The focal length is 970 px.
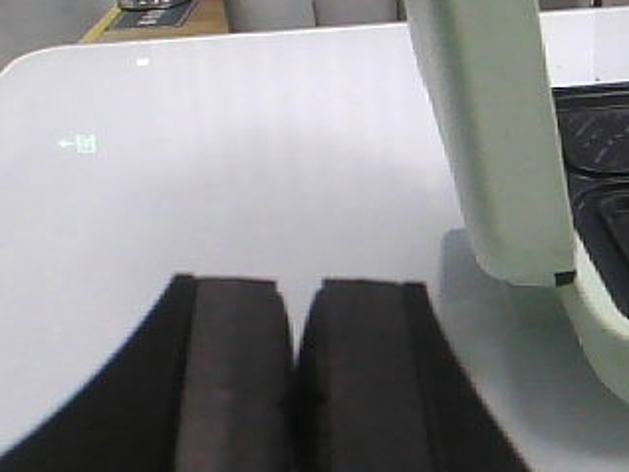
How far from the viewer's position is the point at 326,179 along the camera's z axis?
61.9 centimetres

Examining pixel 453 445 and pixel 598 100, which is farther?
pixel 598 100

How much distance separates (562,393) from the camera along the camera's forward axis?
413 millimetres

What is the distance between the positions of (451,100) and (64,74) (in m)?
0.62

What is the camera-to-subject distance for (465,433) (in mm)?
90

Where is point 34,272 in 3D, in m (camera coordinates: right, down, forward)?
(-0.156, 0.020, 0.545)

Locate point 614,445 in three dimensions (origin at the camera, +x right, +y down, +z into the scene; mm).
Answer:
(114, 79, 385)

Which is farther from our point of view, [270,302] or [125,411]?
[270,302]

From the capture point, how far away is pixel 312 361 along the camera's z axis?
0.10 meters

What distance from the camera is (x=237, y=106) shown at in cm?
74.6

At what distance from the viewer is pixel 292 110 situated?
2.400 feet

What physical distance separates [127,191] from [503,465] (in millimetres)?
560

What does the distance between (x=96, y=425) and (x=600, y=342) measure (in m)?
0.30

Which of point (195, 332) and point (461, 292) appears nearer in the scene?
point (195, 332)

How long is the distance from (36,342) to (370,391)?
1.373 feet

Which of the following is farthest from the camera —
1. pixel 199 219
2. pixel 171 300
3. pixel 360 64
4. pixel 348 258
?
pixel 360 64

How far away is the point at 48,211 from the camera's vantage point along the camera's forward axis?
0.61 metres

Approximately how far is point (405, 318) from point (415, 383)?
0.041ft

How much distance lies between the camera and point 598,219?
42.5 centimetres

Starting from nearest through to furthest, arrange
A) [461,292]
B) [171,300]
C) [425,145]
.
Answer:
[171,300]
[461,292]
[425,145]

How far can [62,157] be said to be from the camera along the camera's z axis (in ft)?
2.25

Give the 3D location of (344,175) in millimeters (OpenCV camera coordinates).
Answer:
(19, -39, 619)

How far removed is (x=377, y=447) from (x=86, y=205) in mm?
550
